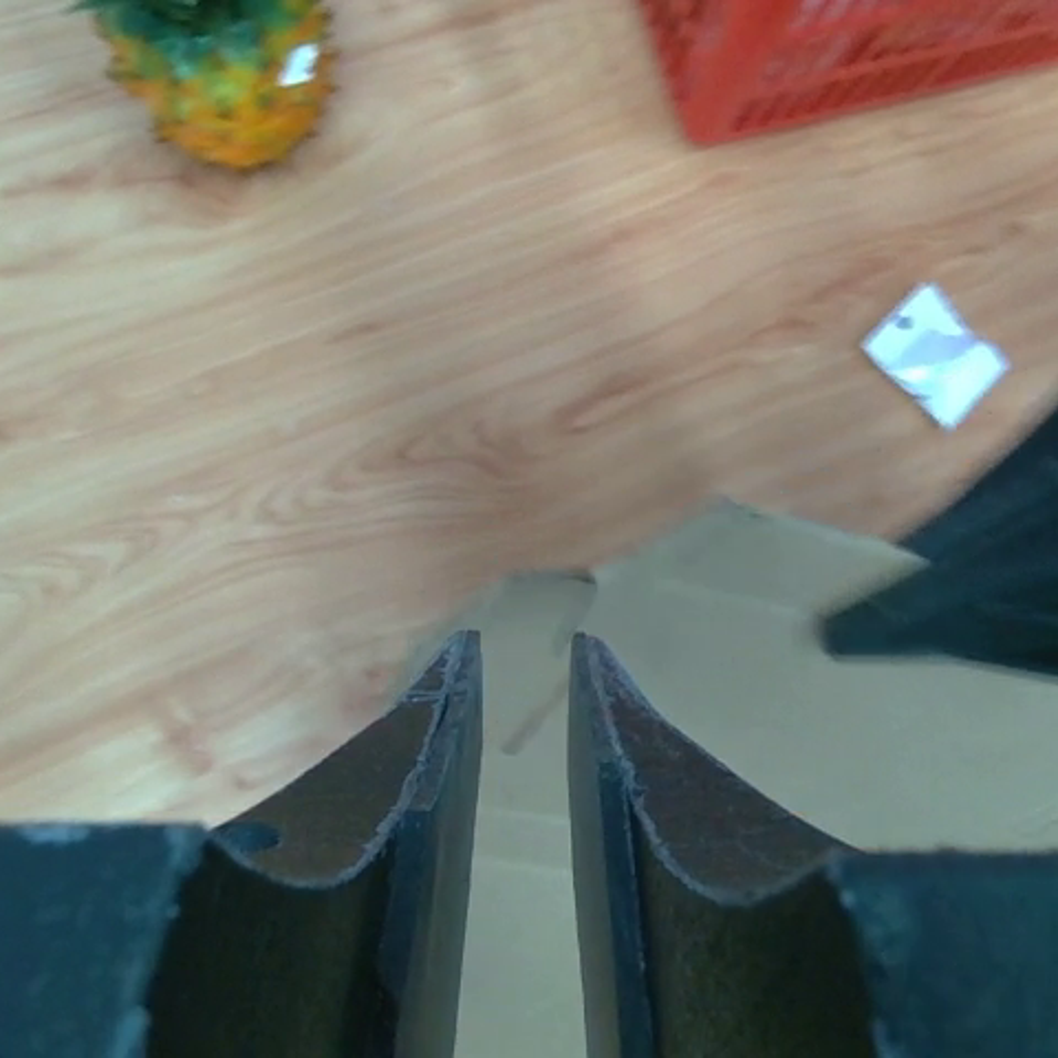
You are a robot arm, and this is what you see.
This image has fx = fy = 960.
Does dragging the pineapple rightward take it away from the middle of the image?
no
Tearing strips off a print of this image starting at its bottom, which of the small white tag near 940,362 or the pineapple is torn away first?
the small white tag
If the image were rotated 180 degrees, which side of the small white tag near 940,362 would the pineapple be on, right or left?
right
Working up from the photo's lower edge, would the small white tag near 940,362 be met later than the pineapple?
no
